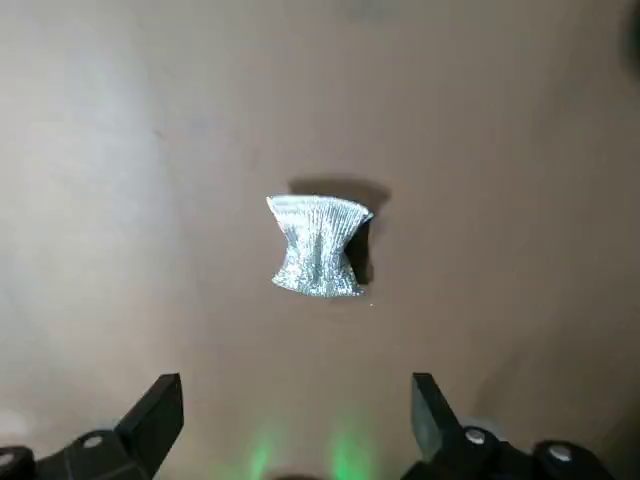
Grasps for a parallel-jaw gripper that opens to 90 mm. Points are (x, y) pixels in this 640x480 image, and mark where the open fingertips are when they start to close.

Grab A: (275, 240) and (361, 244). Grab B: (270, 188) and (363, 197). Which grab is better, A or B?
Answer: A

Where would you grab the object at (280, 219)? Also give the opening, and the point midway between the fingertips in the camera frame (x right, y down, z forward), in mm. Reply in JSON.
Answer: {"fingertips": [[276, 237], [359, 245]], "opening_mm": 79, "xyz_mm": [-4, 0, 369]}

